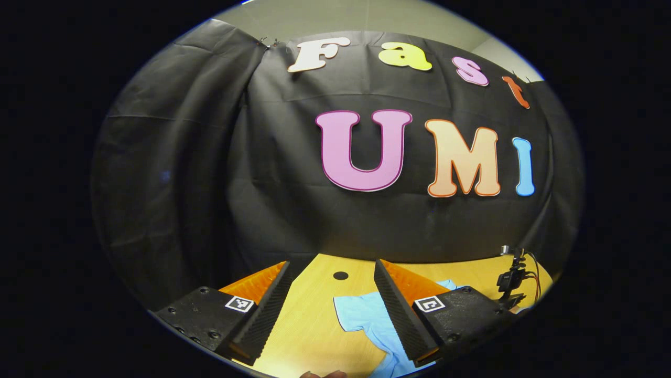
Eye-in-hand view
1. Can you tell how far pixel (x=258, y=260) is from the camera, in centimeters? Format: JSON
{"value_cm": 62.9}
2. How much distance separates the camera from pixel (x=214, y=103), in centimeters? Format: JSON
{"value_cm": 47.3}
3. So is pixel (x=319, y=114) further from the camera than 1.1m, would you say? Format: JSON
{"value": false}
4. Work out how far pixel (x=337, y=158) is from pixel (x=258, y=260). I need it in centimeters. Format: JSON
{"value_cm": 58.8}
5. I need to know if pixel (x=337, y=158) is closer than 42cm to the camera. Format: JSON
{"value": false}
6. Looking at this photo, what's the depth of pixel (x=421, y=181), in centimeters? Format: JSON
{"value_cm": 47.5}
